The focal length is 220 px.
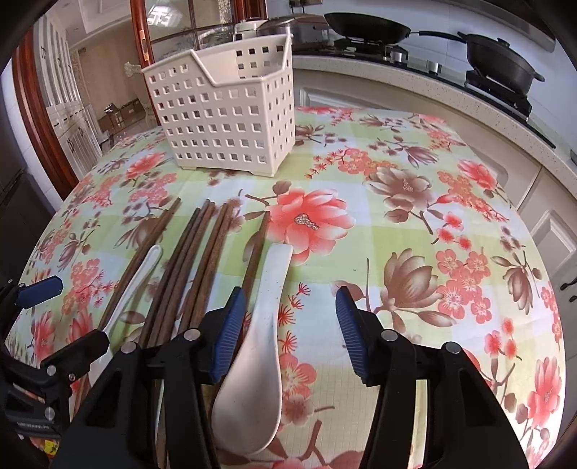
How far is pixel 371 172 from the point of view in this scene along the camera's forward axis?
0.756 ft

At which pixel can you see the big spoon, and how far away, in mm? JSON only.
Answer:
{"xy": [260, 346], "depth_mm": 117}

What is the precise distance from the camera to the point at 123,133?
2.936 metres

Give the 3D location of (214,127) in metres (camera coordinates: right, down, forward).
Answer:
(-0.078, -0.114, 0.200)

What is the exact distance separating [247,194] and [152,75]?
7.03 inches

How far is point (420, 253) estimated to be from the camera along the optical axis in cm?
16.0

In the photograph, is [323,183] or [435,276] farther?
[323,183]

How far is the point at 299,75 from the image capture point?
0.537 m

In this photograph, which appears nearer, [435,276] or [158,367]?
[158,367]

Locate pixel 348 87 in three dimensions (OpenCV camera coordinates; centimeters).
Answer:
(14.9, -38.5, 46.0)

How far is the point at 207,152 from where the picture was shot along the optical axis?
0.748 feet

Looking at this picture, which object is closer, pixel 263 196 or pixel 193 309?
pixel 193 309

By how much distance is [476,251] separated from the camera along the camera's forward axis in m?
0.155

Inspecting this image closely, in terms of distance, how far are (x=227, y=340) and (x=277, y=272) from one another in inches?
2.76

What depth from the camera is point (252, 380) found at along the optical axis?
104 millimetres

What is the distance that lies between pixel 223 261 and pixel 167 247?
6.1 centimetres

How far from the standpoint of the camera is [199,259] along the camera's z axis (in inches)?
6.61

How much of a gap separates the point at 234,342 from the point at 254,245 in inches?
3.75
